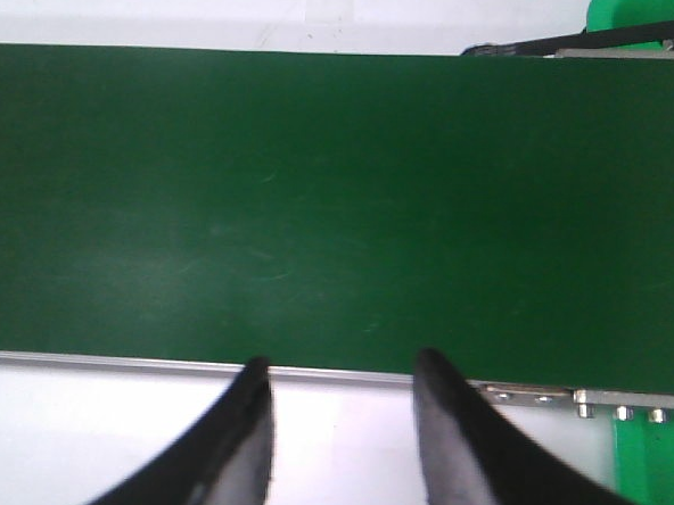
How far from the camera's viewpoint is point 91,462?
288 mm

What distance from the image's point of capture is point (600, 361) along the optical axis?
0.727ft

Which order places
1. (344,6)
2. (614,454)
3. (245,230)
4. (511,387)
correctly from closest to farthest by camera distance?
1. (511,387)
2. (245,230)
3. (614,454)
4. (344,6)

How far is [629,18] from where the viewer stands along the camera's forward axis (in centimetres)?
32.3

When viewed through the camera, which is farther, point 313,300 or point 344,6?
point 344,6

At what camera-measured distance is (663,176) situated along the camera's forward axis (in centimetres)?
24.3

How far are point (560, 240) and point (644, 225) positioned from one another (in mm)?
36

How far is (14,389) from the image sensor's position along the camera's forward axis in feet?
0.98

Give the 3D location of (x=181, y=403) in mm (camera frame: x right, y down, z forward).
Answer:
(-81, 78, 295)

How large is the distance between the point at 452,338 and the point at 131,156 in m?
0.17

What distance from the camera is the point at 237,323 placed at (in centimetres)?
23.4

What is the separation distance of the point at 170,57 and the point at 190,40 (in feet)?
0.31

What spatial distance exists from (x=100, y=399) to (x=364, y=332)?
157mm

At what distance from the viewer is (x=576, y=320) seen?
0.744 feet

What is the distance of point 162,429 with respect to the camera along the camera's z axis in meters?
0.29

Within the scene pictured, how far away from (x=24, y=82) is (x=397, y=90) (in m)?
0.18

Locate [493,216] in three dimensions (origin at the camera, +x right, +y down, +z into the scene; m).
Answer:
(0.068, -0.015, 0.242)

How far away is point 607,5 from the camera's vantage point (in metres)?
0.31

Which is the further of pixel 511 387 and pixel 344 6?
pixel 344 6

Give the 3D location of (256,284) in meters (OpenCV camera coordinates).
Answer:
(-0.034, 0.014, 0.238)

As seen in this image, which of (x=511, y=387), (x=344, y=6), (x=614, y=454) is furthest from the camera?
(x=344, y=6)

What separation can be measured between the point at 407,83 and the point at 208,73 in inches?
3.74

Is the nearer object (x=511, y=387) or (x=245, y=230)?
(x=511, y=387)
